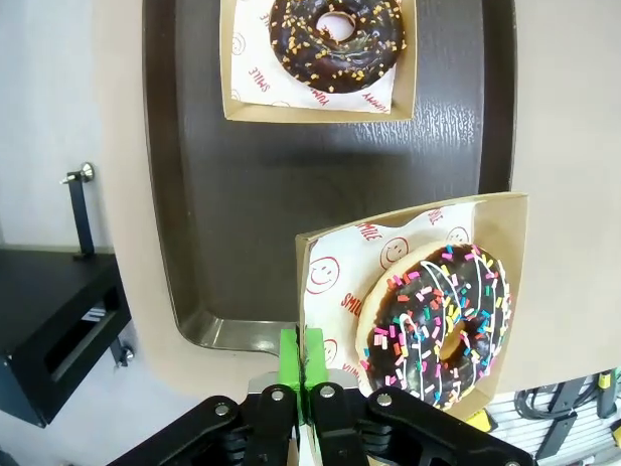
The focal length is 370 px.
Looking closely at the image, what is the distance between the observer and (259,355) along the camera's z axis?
0.36 metres

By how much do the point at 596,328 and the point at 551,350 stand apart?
7.1cm

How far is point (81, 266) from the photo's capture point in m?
1.12

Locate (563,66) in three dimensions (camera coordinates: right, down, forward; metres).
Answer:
(0.225, -0.149, 0.246)

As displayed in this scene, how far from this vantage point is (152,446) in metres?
0.07

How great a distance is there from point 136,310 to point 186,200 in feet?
0.47

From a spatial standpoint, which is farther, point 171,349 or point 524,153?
point 171,349

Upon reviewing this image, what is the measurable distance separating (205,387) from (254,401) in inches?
12.89

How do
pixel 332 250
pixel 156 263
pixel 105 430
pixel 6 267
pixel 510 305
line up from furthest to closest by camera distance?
1. pixel 105 430
2. pixel 6 267
3. pixel 156 263
4. pixel 510 305
5. pixel 332 250

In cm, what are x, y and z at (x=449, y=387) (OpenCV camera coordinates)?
(7.2, 8.0, 16.8)

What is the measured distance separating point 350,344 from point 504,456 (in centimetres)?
11.1

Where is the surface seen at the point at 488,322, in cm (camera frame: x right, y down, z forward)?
(9.3, 4.7, 17.1)

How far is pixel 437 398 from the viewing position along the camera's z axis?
0.545 feet

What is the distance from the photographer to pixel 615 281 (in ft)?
1.03

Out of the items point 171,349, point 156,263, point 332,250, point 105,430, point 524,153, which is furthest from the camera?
point 105,430

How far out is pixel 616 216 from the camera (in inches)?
11.37

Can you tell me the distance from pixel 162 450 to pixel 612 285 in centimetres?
45.7

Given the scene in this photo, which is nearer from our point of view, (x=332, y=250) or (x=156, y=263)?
(x=332, y=250)

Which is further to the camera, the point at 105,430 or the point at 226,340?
the point at 105,430

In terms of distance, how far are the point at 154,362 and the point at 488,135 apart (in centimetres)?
41.4

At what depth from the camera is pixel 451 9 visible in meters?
0.24

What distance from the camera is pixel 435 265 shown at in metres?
0.16

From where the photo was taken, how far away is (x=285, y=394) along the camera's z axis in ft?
0.33
